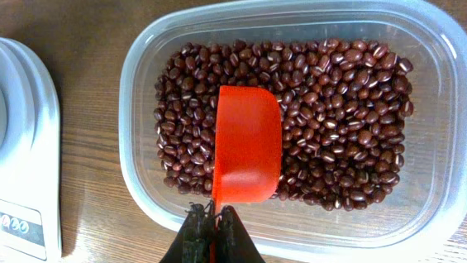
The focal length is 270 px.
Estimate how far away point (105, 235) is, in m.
0.255
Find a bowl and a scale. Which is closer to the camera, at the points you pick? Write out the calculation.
Bowl: pixel (299, 232), depth: about 19.2 cm
Scale: pixel (7, 208), depth: about 27.2 cm
Compare the depths: 19.2 < 27.2
Answer: bowl
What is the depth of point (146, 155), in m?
0.160
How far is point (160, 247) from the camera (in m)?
0.234
